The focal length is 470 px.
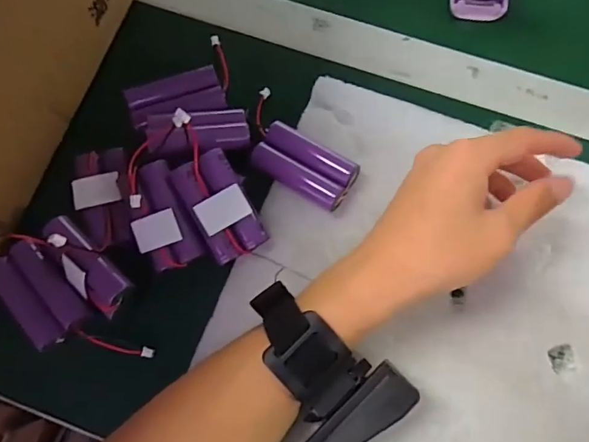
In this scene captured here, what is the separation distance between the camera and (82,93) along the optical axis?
34.9 cm

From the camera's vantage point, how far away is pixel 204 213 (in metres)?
0.291

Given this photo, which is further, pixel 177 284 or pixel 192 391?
pixel 177 284

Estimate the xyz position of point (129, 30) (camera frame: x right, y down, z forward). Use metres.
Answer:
(-0.127, -0.147, 0.373)

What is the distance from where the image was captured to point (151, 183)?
0.301m

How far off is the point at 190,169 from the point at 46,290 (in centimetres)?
12.0

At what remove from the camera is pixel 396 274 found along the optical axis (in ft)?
0.777

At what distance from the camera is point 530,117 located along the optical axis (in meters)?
0.338

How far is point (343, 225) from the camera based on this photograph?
0.311 metres

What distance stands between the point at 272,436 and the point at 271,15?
12.01 inches

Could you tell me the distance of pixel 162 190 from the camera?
299 mm

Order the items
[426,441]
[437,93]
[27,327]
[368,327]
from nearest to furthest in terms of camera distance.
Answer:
[368,327] < [426,441] < [27,327] < [437,93]

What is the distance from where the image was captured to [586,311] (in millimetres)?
285

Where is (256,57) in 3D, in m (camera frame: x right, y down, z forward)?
(-0.029, -0.124, 0.360)

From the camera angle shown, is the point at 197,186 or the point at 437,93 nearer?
the point at 197,186

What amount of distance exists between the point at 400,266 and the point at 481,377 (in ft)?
0.319

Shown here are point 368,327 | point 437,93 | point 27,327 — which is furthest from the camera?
point 437,93

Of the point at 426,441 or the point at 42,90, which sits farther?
the point at 42,90

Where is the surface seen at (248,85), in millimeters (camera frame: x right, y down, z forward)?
(-34, -100, 351)

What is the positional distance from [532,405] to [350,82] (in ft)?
0.801

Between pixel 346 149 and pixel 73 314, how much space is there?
0.205 metres

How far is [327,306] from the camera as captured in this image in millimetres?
236

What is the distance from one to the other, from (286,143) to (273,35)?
0.344 feet
